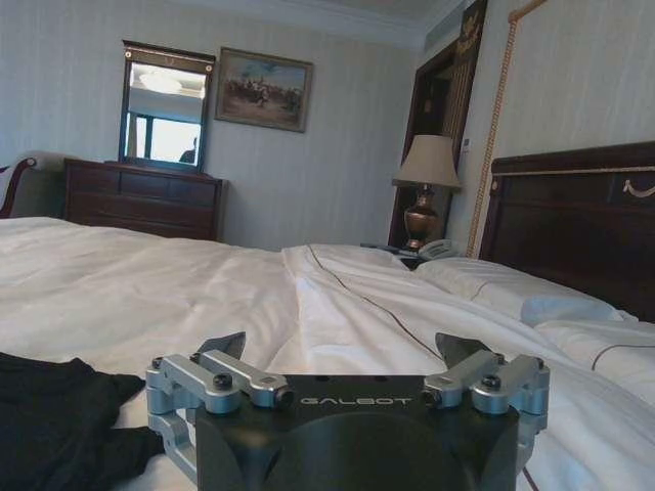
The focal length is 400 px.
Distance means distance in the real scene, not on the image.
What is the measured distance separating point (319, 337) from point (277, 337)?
171 millimetres

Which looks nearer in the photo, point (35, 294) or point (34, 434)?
point (34, 434)

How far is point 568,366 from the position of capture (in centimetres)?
55.7

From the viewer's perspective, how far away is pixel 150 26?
3337 mm

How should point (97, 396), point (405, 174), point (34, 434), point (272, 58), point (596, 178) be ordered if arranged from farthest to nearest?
point (272, 58)
point (405, 174)
point (596, 178)
point (97, 396)
point (34, 434)

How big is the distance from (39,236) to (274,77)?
2701mm

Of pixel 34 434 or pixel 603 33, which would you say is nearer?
pixel 34 434

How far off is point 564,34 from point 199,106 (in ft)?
9.047

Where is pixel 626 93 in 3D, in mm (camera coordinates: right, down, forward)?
(1075, -546, 1411)

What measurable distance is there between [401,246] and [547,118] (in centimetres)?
199.7

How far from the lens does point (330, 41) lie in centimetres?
355.5

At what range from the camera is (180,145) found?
3.511 meters

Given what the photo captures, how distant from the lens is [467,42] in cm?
266.0

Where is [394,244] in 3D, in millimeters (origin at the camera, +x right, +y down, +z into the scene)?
(670, -26, 3776)

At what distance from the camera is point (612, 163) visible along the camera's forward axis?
1358mm

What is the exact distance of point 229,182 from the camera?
3.638 m

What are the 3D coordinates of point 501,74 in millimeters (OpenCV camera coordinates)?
(998, -970, 2225)

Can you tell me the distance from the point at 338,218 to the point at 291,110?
41.97 inches

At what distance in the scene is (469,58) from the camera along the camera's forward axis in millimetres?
2606

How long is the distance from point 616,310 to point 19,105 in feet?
13.912

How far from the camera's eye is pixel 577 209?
1514mm

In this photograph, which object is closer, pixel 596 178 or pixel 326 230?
pixel 596 178

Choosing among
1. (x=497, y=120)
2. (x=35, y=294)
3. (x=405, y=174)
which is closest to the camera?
(x=35, y=294)
